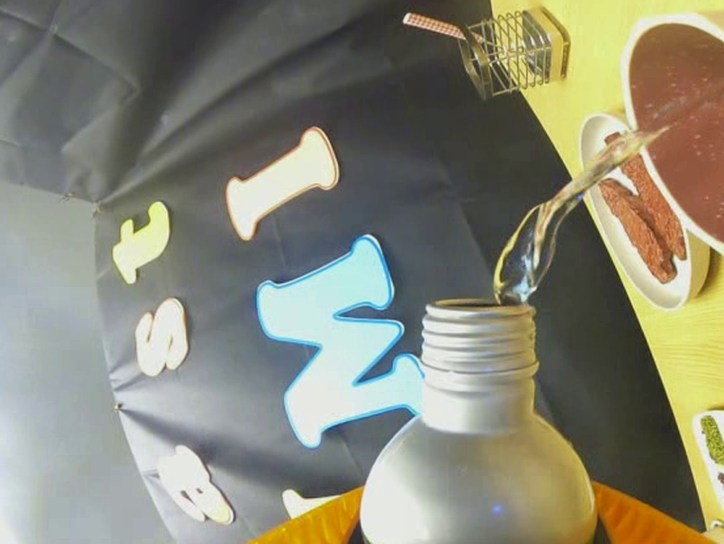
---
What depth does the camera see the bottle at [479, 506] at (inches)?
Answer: 3.1 inches
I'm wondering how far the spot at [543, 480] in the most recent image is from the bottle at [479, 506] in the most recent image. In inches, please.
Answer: 0.7 inches
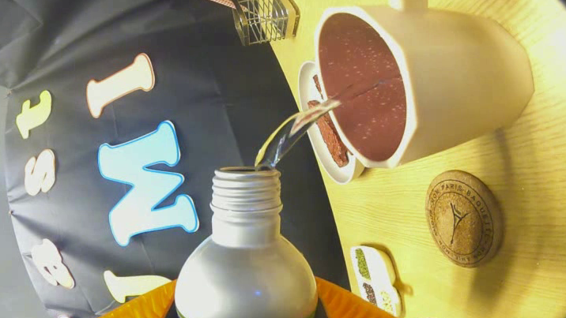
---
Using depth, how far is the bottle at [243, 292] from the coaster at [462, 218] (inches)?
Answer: 7.4 inches
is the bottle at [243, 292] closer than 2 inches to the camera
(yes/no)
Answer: no
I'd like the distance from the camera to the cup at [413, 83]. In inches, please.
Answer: 3.0 inches
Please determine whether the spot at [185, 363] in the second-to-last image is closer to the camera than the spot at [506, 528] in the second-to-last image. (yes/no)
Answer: no
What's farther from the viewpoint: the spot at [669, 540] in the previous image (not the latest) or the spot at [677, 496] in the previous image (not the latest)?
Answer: the spot at [677, 496] in the previous image (not the latest)
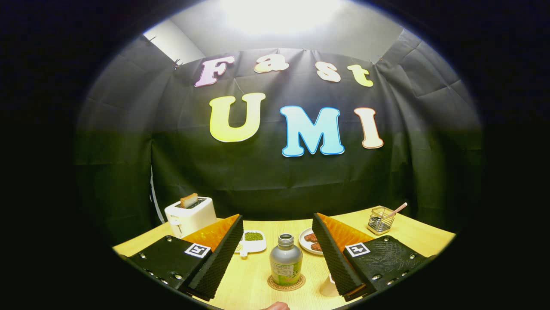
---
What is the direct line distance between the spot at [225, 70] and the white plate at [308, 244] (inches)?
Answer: 46.0 inches
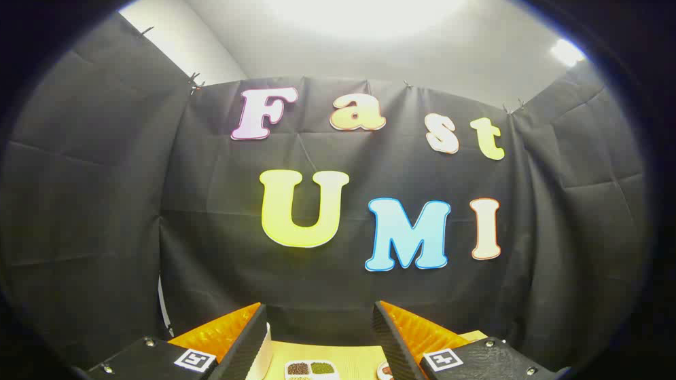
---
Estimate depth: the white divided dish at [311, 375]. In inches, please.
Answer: 15.3 inches
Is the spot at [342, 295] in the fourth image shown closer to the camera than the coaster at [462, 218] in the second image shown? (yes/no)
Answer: no
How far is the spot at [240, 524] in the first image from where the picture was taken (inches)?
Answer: 31.1 inches
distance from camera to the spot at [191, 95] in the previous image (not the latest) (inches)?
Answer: 27.0 inches
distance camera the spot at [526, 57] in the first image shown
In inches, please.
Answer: 15.6 inches
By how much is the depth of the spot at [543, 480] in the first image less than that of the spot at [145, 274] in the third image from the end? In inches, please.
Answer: 20.2 inches
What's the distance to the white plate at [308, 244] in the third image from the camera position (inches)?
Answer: 13.8 inches
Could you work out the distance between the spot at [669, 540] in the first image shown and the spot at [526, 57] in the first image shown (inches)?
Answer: 19.6 inches
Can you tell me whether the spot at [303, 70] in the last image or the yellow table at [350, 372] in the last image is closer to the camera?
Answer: the yellow table at [350, 372] in the last image
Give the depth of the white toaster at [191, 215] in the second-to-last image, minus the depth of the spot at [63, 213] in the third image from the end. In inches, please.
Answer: -12.2 inches
